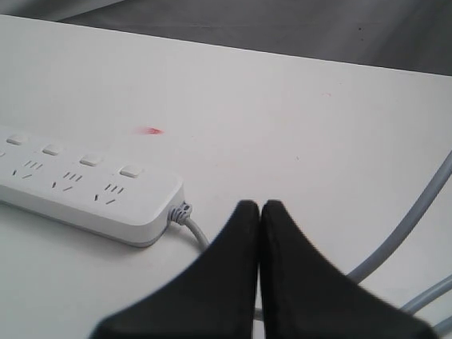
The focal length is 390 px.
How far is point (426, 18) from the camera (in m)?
1.163
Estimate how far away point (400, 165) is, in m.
0.447
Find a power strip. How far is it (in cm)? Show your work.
Position in the image: (117, 199)
Edges: (74, 225), (94, 153)
Size in the image = sqrt((94 - 74)**2 + (225 - 153)**2) = 75 px
Actual size ~ 6.7 cm
Distance = focal length * actual size / size in the image = 390 * 6.7 / 75 = 34.8 cm
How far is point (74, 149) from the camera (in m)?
0.376
